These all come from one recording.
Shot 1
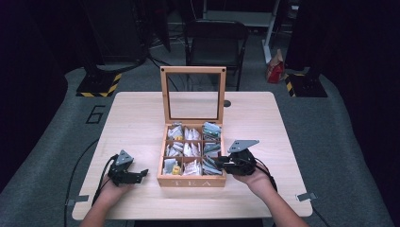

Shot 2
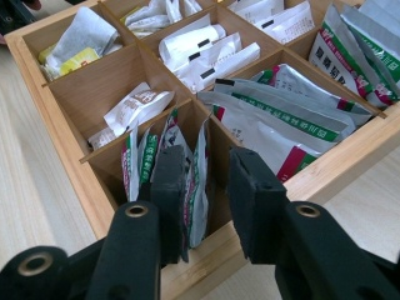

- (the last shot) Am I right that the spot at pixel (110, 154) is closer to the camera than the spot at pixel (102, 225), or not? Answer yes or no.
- No.
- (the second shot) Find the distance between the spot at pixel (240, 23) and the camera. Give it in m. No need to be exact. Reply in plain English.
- The z-distance from the camera to the spot at pixel (240, 23) is 0.20 m.
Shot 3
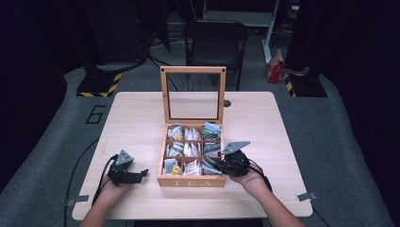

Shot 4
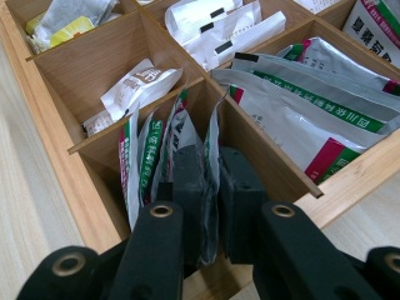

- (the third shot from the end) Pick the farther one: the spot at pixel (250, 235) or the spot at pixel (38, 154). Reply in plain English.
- Given the spot at pixel (250, 235) and the spot at pixel (38, 154), the farther one from the lens is the spot at pixel (38, 154).
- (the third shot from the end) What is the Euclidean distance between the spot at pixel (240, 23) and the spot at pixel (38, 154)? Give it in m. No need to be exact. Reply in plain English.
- A straight line from the spot at pixel (240, 23) to the spot at pixel (38, 154) would be 0.20 m long.
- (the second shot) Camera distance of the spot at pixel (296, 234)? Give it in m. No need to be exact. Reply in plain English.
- The depth at the spot at pixel (296, 234) is 0.06 m.
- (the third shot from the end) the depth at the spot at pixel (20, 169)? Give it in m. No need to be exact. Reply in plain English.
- Seen from the camera, the spot at pixel (20, 169) lies at a depth of 0.22 m.
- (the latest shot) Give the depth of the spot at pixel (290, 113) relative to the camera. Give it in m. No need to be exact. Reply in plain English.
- Relative to the camera, the spot at pixel (290, 113) sits at a depth of 0.12 m.
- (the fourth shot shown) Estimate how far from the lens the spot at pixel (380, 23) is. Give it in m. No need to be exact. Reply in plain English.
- The camera sees the spot at pixel (380, 23) at a depth of 0.14 m.
